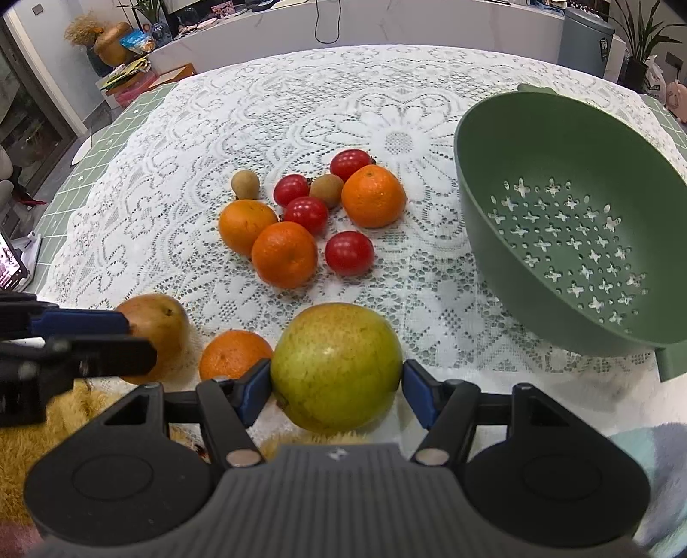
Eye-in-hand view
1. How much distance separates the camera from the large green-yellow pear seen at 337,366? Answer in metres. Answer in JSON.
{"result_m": 0.117}
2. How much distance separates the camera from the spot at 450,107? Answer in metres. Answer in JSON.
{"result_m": 0.301}
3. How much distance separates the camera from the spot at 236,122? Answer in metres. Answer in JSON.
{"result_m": 0.354}
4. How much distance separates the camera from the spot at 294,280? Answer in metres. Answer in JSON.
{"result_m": 0.203}
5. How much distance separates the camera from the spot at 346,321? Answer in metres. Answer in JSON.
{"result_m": 0.128}
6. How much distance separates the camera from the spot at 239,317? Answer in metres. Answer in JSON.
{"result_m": 0.220}
